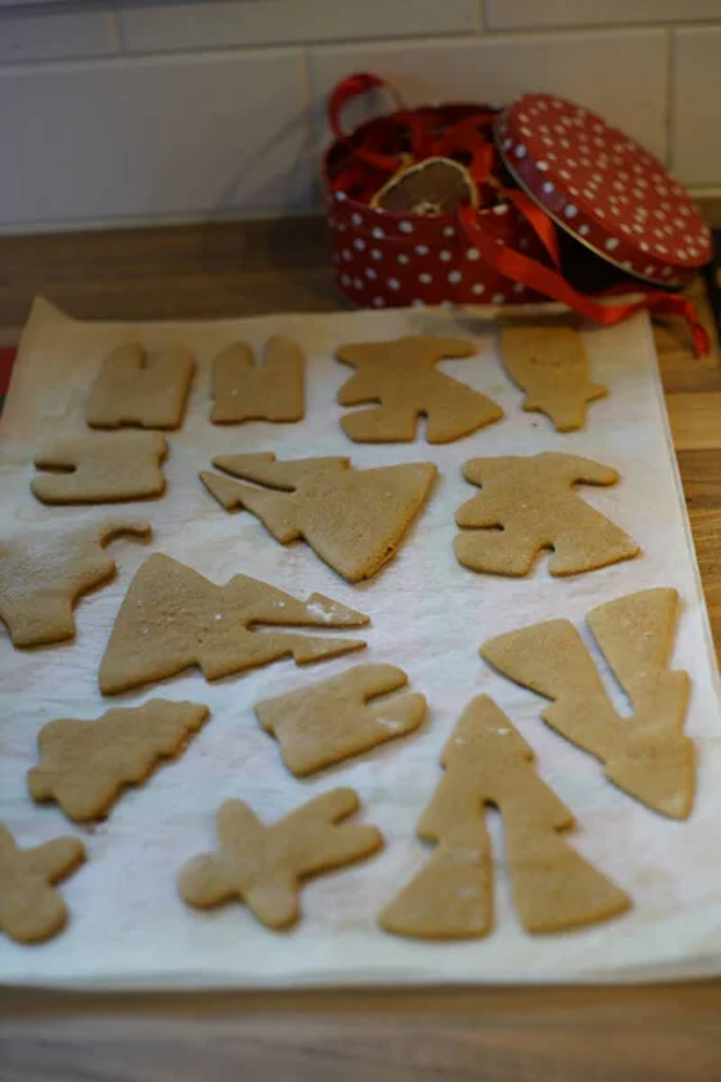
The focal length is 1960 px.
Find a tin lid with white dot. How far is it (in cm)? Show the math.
Position in the image: (602, 188)
Endpoints: (507, 109), (702, 265)
Size in the image = √((702 − 507)² + (265 − 109)²) = 250 px
Real size ≈ 13.5 cm
Distance = focal length × real size / size in the image = 1960 × 13.5 / 250 = 105.8 cm
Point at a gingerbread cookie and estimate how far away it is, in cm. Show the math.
Position in the image: (213, 626)
Endpoints: (112, 632), (366, 619)
Size in the image = √((366 − 112)² + (632 − 619)²) = 254 px
Real size ≈ 11.8 cm
Distance = focal length × real size / size in the image = 1960 × 11.8 / 254 = 91.1 cm
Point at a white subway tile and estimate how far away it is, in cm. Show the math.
Position in the image: (516, 71)
Endpoints: (310, 67), (664, 78)
Size in the image = √((664 − 310)² + (78 − 67)²) = 354 px
Real size ≈ 20.3 cm
Distance = focal length × real size / size in the image = 1960 × 20.3 / 354 = 112.4 cm
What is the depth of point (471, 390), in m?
1.031
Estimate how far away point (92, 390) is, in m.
1.056
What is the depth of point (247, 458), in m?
0.999
